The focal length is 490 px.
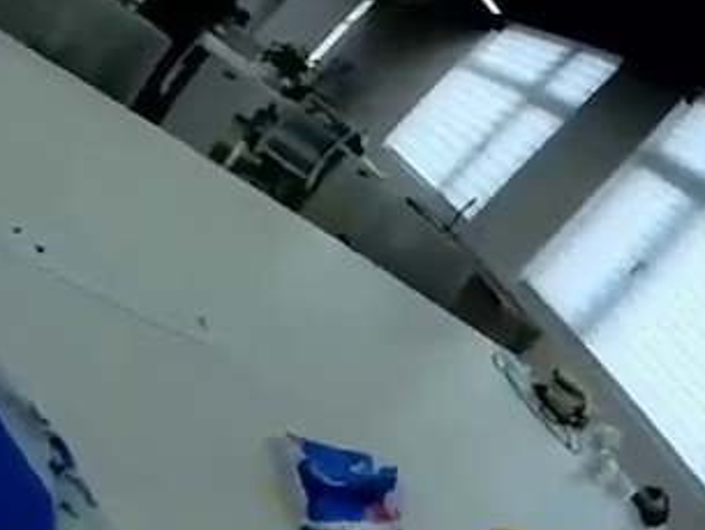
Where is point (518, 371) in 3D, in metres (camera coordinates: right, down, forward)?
(0.548, 0.347, 1.521)

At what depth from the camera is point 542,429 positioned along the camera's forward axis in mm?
1140

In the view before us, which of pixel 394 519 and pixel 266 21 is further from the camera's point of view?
pixel 266 21

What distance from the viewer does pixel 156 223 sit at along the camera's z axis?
62.1cm

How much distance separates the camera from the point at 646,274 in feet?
7.476

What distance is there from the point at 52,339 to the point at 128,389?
0.078 meters

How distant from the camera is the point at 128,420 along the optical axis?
339 millimetres

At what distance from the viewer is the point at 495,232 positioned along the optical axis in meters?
3.178

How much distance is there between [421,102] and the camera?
4617 millimetres

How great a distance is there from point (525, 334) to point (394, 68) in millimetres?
3918

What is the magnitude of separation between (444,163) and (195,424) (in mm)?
3791

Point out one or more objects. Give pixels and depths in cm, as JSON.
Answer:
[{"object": "small blue packet", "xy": [340, 480], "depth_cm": 41.7}, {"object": "table", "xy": [121, 188], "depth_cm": 62.4}]

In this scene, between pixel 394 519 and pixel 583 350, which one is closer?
pixel 394 519

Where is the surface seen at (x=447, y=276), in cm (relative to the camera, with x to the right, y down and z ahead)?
(33.1, 3.9, 169.6)

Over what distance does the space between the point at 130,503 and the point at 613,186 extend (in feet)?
9.935

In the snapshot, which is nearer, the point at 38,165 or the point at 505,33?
the point at 38,165

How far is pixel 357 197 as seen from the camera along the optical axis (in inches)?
141.06

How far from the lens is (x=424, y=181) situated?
4012 millimetres
